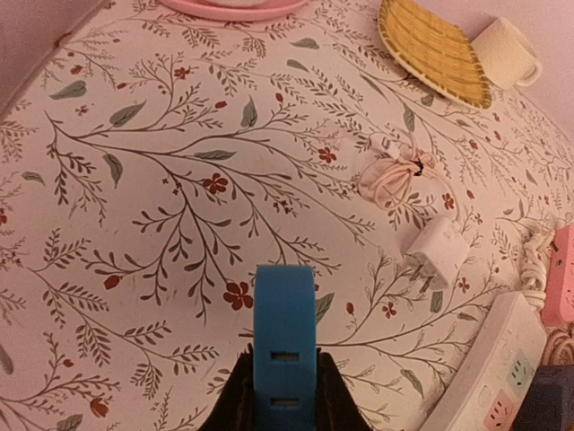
The blue block at (x=284, y=314) closer than 20 cm to the lens? (yes/no)

Yes

Okay, pixel (x=256, y=371) versus pixel (x=406, y=256): which one's closer to the camera?

Pixel (x=256, y=371)

How much more depth does pixel (x=492, y=167) have than pixel (x=418, y=411)? Measure in centimetres. Round it.

12 cm

Does pixel (x=544, y=154) lie farther from the camera than pixel (x=323, y=204)? (yes/no)

Yes

Find the distance between the blue block at (x=284, y=314) and pixel (x=492, y=167). Measure in centimetres. Round it.

34 cm

